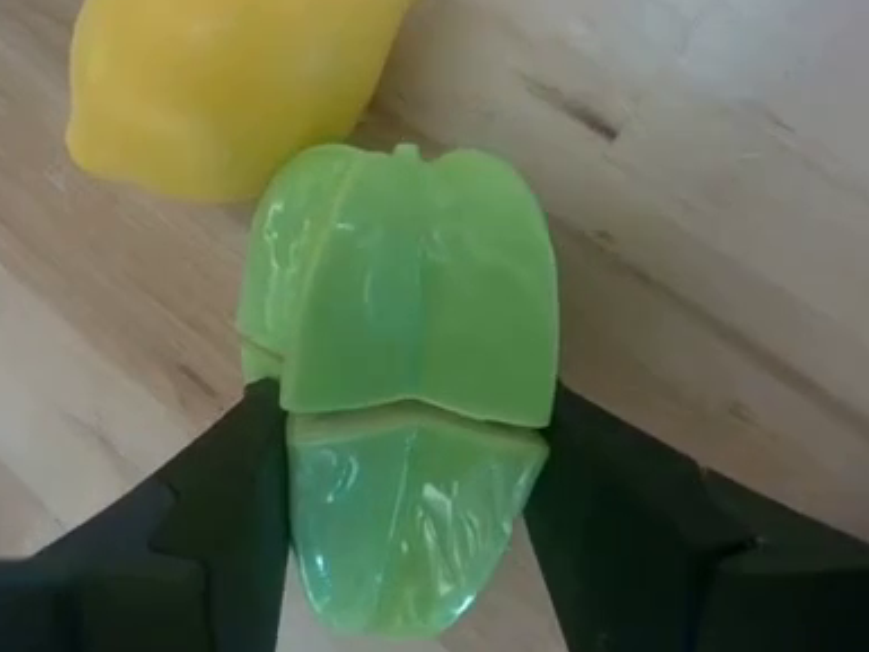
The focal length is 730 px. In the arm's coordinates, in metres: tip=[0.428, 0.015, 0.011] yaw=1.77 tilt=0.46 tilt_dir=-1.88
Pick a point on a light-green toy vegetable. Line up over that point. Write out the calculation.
Light-green toy vegetable: pixel (398, 310)
Spot straight below the gripper: (407, 403)
Offset right in the picture ≈ 0.005 m
Offset up in the picture ≈ 0.017 m
Picture right, in the arm's axes = (cos(yaw), sin(yaw)) = (cos(1.77), sin(1.77)) = (-0.198, 0.980)
Picture up, in the arm's axes = (-sin(yaw), cos(yaw)) = (-0.980, -0.198)
Move = offset right × picture right + offset up × picture up = 0.005 × (-0.198, 0.980) + 0.017 × (-0.980, -0.198) = (-0.018, 0.002) m
New position = tip + move = (0.428, 0.015) + (-0.018, 0.002) = (0.410, 0.017) m
Distance to move = √((-0.018)² + 0.002²) = 0.018 m
Lined up before moving (within 0.02 m)? 0.018 < 0.02, so yes
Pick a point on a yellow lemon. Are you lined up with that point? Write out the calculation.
Yellow lemon: pixel (231, 53)
Spot straight below the gripper: (407, 403)
Offset right in the picture ≈ -0.022 m
Offset up in the picture ≈ 0.050 m
Picture right, in the arm's axes = (cos(yaw), sin(yaw)) = (cos(1.77), sin(1.77)) = (-0.198, 0.980)
Picture up, in the arm's axes = (-sin(yaw), cos(yaw)) = (-0.980, -0.198)
Move = offset right × picture right + offset up × picture up = -0.022 × (-0.198, 0.980) + 0.050 × (-0.980, -0.198) = (-0.045, -0.031) m
New position = tip + move = (0.428, 0.015) + (-0.045, -0.031) = (0.383, -0.016) m
Distance to move = √((-0.045)² + (-0.031)²) = 0.055 m
Lined up (within 0.02 m)? 0.055 ≥ 0.02, so no
